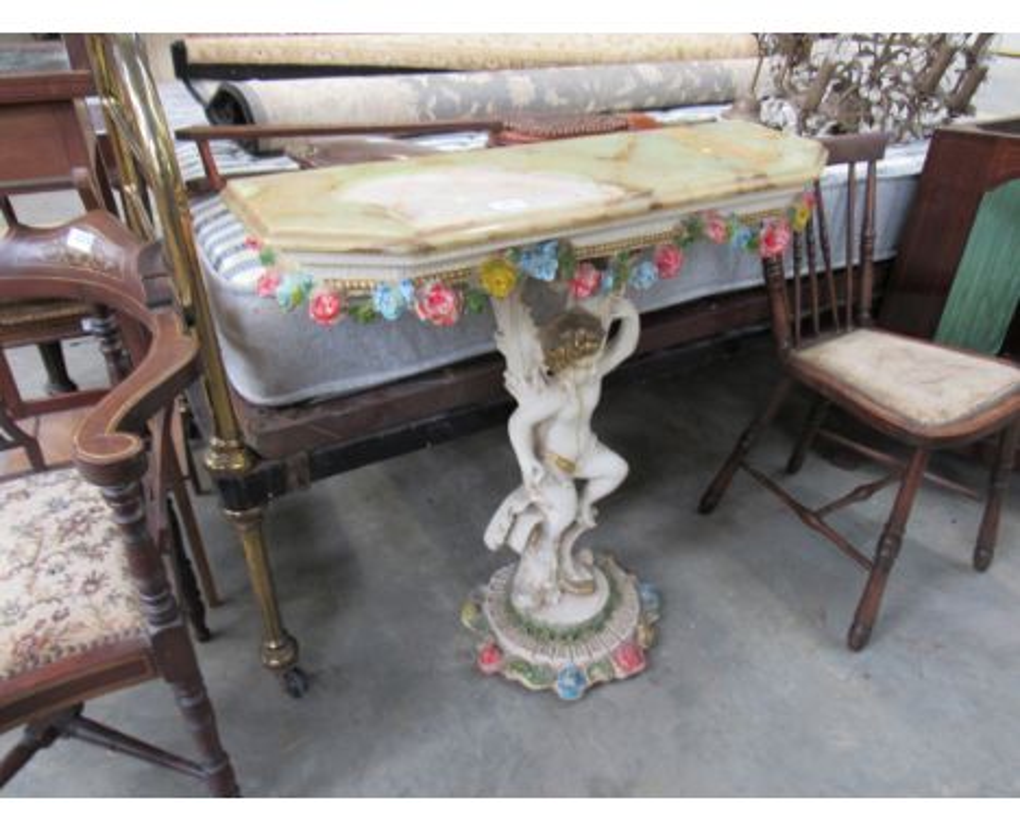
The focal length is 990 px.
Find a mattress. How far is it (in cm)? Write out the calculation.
Position in the image: (423, 347)
Opposite edges: (221, 341), (901, 223)
Size in the image = √((901 - 221)² + (341 - 223)²) = 690 px
Actual size ≈ 123.8 cm
Distance = focal length · actual size / size in the image = 990 · 123.8 / 690 = 177.6 cm
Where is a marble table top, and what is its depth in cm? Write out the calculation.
Position in the image: (519, 190)
Opposite edges: (245, 221), (824, 155)
Size in the image = √((824 - 245)² + (221 - 155)²) = 583 px
Actual size ≈ 84.0 cm
Distance = focal length · actual size / size in the image = 990 · 84.0 / 583 = 142.6 cm
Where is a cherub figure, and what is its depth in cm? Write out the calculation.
Position in the image: (559, 441)
Opposite edges: (539, 609), (576, 306)
Size in the image = √((576 - 539)² + (609 - 306)²) = 305 px
Actual size ≈ 54.6 cm
Distance = focal length · actual size / size in the image = 990 · 54.6 / 305 = 177.2 cm
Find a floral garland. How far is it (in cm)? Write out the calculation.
Position in the image: (532, 267)
Opposite edges: (262, 297), (803, 227)
Size in the image = √((803 - 262)² + (297 - 227)²) = 546 px
Actual size ≈ 76.3 cm
Distance = focal length · actual size / size in the image = 990 · 76.3 / 546 = 138.3 cm
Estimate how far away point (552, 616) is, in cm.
198.9
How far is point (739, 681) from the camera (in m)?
1.97
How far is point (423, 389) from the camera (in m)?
1.85
